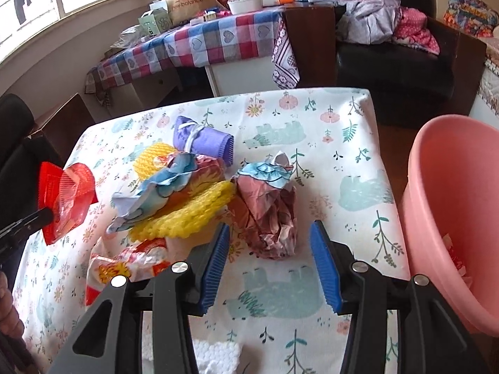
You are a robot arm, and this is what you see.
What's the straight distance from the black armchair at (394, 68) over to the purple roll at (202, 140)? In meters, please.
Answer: 0.828 meters
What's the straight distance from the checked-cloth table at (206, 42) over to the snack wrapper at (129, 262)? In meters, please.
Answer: 0.937 meters
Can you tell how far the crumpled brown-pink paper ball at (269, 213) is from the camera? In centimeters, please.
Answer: 13.9 centimeters
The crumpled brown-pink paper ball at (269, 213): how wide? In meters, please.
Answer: 0.047 meters
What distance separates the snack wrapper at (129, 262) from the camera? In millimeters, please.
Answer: 108 millimeters
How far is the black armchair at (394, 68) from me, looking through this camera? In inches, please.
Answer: 26.8 inches
